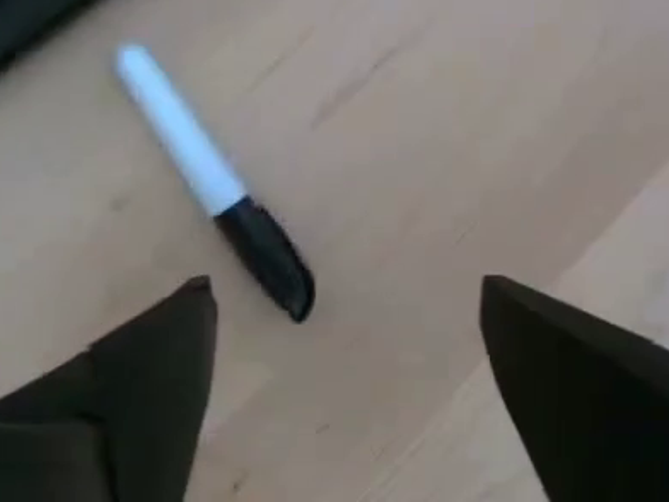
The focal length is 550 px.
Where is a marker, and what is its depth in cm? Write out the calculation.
Location: (256, 236)
Endpoints: (118, 53), (309, 309)
Size in the image = √((309 - 118)² + (309 - 53)²) = 319 px
True size ≈ 8.8 cm
Depth = focal length · true size / size in the image = 550 · 8.8 / 319 = 15.2 cm
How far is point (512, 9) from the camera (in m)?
0.179
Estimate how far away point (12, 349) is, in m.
0.150
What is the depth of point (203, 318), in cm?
9.4
